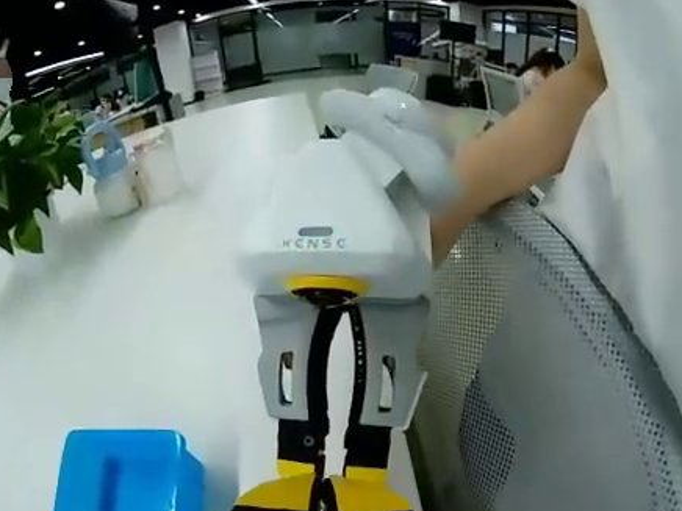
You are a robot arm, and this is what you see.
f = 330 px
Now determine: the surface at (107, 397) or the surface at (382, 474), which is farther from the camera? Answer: surface at (107, 397)
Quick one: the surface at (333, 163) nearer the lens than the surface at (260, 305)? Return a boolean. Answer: True
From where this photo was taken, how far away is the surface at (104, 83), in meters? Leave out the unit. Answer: 3.70
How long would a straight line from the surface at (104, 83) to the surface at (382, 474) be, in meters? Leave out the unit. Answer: 5.93
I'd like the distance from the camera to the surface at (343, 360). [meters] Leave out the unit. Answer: 0.29
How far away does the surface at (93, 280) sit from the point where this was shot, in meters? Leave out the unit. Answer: 0.41
